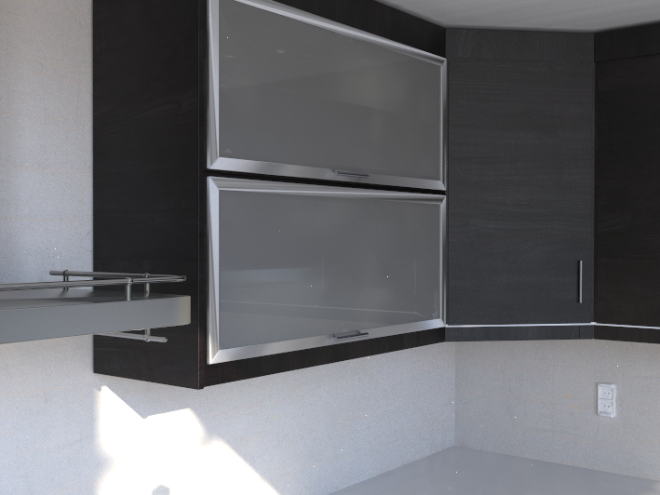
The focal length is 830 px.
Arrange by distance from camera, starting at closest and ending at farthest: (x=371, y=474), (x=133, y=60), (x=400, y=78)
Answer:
(x=133, y=60)
(x=400, y=78)
(x=371, y=474)

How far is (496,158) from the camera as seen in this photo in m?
2.37

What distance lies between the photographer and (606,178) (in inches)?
93.7

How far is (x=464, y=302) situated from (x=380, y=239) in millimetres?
407

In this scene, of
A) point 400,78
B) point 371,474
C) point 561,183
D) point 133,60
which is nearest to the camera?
point 133,60

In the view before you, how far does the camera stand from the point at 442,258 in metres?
2.34

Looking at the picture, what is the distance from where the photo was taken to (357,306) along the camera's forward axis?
80.3 inches

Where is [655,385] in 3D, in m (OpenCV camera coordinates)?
(1.05, 0.44, 2.62)

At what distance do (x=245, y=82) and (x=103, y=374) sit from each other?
0.71 metres

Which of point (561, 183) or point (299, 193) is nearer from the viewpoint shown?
point (299, 193)

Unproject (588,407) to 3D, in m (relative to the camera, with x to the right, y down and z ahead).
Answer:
(0.87, 0.54, 2.76)

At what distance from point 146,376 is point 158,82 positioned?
2.01 ft

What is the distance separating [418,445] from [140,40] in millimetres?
1764

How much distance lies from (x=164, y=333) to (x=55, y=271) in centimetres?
25

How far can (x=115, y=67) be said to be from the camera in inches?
71.2

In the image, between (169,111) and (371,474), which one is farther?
(371,474)

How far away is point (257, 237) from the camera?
1.77 m

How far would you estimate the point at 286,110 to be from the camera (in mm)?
1835

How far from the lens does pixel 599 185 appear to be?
239cm

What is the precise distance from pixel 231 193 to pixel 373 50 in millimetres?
624

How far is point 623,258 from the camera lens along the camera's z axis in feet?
7.70

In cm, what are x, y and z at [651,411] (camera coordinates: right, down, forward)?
(104, 53, 263)
